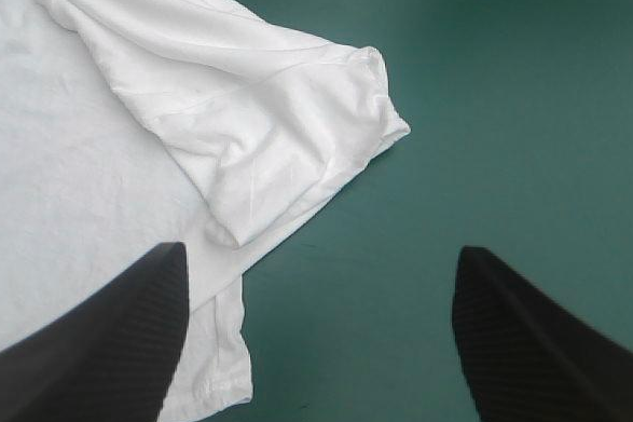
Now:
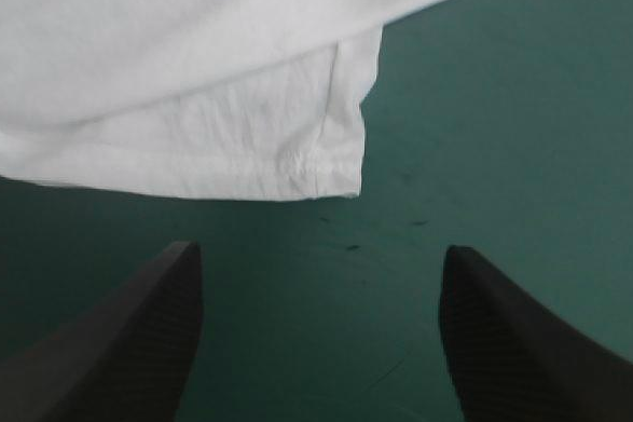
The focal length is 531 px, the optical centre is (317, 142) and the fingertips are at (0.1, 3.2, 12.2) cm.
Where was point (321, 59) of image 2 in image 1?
[207, 310]
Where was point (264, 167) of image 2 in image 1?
[185, 399]
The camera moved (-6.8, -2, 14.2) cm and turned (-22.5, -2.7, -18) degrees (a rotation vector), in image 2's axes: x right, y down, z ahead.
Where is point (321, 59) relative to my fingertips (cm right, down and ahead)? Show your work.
Same point in image 1: (207, 310)
Lens distortion: small
With the camera's turn undone = (207, 310) rotated by (22.5, 2.7, 18) degrees = (223, 62)
Shift in x = 223 − 321 = -98 px
Pixels from centre = 223 − 317 = -94 px
Depth = (focal length × move right − pixels from centre × move ahead) ÷ shift = (531 × (-6.8) − (-94) × 14.2) ÷ (-98) = (-3610.8 − (-1334.8)) ÷ (-98) = -2276 ÷ (-98) = 23.2 cm
Right of the camera = (x − centre x) × depth ÷ focal length = (321 − 317) × 23.2 ÷ 531 = 0.2 cm
Down from the camera = (y − centre y) × depth ÷ focal length = (59 − 142) × 23.2 ÷ 531 = -3.6 cm
From the fingertips = (right, down, depth) − fingertips = (0.2, -3.6, 23.2) − (0.1, 3.2, 12.2) = (0.1, -6.8, 11.0) cm
If I closed now, would that point be between the fingertips? no
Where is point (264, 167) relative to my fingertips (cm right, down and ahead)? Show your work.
Same point in image 1: (185, 399)
Lens distortion: small
With the camera's turn undone = (185, 399) rotated by (22.5, 2.7, 18) degrees = (186, 131)
Shift in x = 186 − 264 = -78 px
Pixels from centre = 186 − 317 = -131 px
Depth = (focal length × move right − pixels from centre × move ahead) ÷ shift = (531 × (-6.8) − (-131) × 14.2) ÷ (-78) = (-3610.8 − (-1860.2)) ÷ (-78) = -1750.6 ÷ (-78) = 22.4 cm
Right of the camera = (x − centre x) × depth ÷ focal length = (264 − 317) × 22.4 ÷ 531 = -2.2 cm
Down from the camera = (y − centre y) × depth ÷ focal length = (167 − 142) × 22.4 ÷ 531 = 1.1 cm
From the fingertips = (right, down, depth) − fingertips = (-2.2, 1.1, 22.4) − (0.1, 3.2, 12.2) = (-2.3, -2.1, 10.2) cm
If I closed now, would that point be between the fingertips? no
